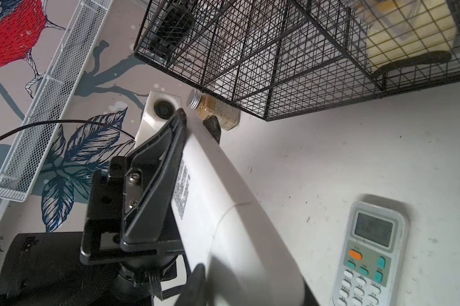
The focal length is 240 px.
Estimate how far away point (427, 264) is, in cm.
20.7
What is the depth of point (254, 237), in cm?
8.1
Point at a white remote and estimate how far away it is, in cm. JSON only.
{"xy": [375, 236], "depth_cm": 23.2}
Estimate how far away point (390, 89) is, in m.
0.280
